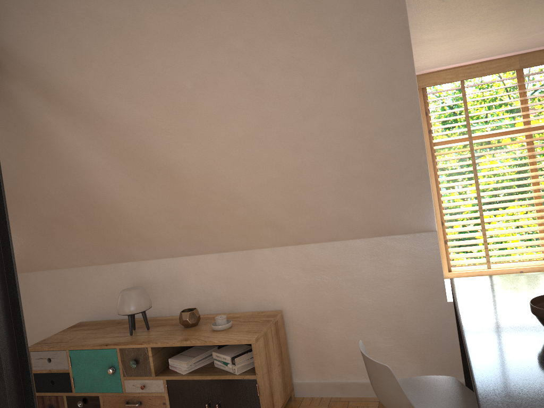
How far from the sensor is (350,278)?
321 cm

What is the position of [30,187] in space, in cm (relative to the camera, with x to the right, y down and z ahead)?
(-154, 2, 301)

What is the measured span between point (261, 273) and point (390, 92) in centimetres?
177

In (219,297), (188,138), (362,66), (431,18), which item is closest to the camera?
(362,66)

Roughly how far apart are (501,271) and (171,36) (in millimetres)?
2883

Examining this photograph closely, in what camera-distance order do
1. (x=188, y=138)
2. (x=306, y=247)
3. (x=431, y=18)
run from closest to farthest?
(x=431, y=18) → (x=188, y=138) → (x=306, y=247)

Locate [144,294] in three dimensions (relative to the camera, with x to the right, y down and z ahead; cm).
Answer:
(-90, 77, 331)

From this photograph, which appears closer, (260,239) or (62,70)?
(62,70)

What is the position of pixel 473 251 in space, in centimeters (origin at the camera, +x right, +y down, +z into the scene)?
(154, 51, 359)

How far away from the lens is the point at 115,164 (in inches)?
108

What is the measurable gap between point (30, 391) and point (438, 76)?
10.4ft

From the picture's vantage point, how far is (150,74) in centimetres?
217

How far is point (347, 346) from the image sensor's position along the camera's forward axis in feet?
10.6

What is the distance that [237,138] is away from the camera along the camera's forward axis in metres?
2.48

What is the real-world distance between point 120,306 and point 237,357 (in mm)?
936

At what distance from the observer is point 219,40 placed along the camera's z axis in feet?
6.54

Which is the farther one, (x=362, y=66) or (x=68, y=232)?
(x=68, y=232)

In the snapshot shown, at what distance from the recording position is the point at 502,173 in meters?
3.50

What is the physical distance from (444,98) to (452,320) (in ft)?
5.18

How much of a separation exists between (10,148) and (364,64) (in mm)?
2037

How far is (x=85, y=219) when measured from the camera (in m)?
3.27

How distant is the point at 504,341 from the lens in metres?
1.55

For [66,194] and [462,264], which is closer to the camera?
[66,194]
